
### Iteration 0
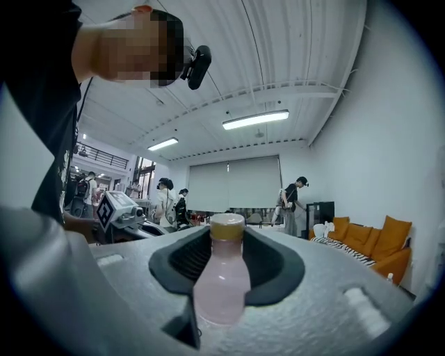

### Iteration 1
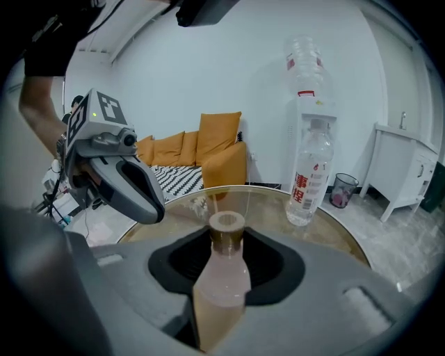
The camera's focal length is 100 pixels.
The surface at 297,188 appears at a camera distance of 19 cm.
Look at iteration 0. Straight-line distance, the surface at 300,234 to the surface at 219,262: 384 cm.
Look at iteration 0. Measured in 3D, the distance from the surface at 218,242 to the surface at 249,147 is 385 cm.
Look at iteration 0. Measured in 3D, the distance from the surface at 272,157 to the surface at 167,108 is 347 cm.
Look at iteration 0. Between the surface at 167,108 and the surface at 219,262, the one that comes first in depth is the surface at 219,262.
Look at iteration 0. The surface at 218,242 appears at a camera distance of 9 cm.
